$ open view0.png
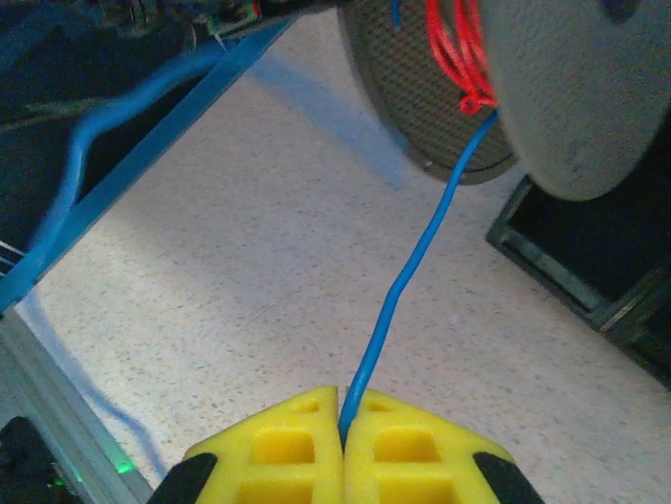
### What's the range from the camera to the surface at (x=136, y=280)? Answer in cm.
49 cm.

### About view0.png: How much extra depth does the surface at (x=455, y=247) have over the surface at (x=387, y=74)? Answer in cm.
23 cm.

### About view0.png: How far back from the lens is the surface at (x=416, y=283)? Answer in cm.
40 cm.

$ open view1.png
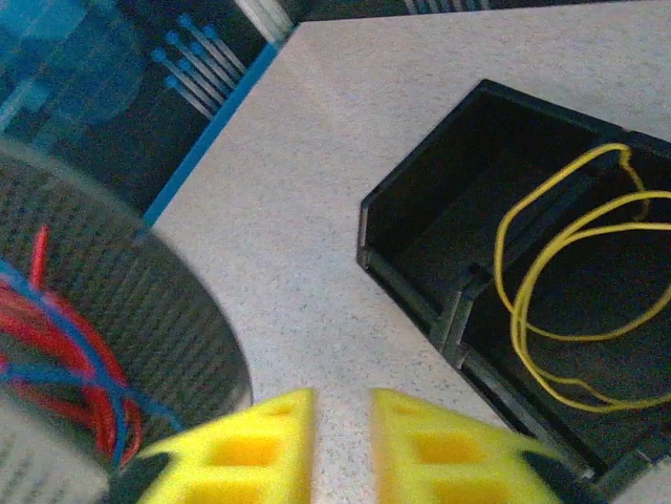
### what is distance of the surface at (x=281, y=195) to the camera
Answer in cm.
53 cm.

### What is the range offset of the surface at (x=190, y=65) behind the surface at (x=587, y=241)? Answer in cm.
43 cm.

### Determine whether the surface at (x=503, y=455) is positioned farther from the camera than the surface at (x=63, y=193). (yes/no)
No.

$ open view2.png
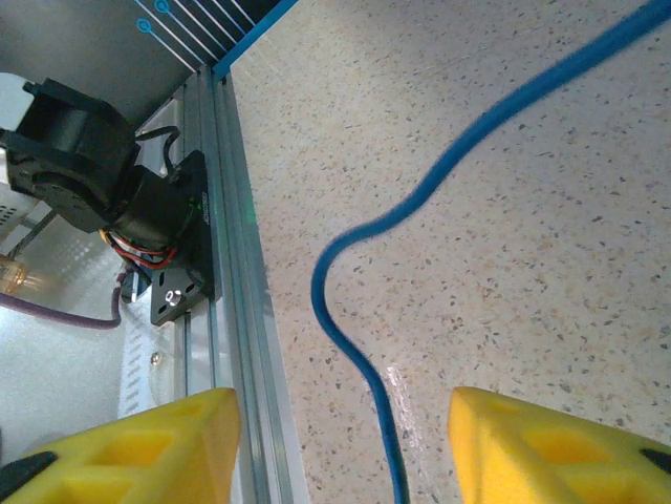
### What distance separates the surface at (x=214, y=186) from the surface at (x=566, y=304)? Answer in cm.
33 cm.

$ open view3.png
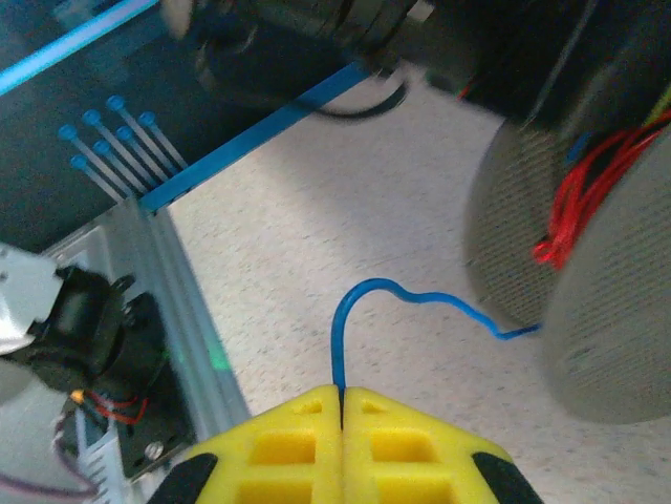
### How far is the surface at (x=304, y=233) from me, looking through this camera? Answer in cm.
47 cm.

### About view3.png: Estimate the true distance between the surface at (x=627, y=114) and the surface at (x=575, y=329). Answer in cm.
8 cm.

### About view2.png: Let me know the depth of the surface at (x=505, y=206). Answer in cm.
21 cm.

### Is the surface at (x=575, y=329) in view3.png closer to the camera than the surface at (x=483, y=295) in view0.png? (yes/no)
Yes.

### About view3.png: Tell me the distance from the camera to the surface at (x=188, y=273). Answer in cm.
50 cm.

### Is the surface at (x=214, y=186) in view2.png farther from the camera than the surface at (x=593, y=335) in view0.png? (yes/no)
Yes.

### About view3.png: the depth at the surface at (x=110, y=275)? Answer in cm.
54 cm.

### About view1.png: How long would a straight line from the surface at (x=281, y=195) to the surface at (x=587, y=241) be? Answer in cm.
36 cm.

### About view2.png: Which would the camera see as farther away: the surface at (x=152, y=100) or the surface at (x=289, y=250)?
The surface at (x=152, y=100).

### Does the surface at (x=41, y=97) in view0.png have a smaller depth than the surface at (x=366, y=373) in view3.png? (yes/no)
No.

